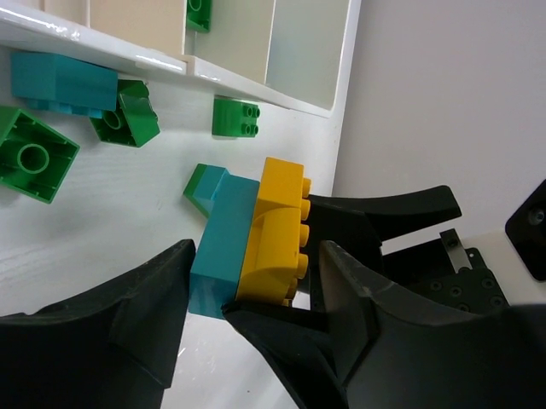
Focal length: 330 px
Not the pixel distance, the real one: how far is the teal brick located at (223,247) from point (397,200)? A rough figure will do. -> 4 in
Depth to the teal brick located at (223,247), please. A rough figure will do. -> 5 in
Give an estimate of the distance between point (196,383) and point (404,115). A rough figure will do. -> 25 in
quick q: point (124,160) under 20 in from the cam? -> yes
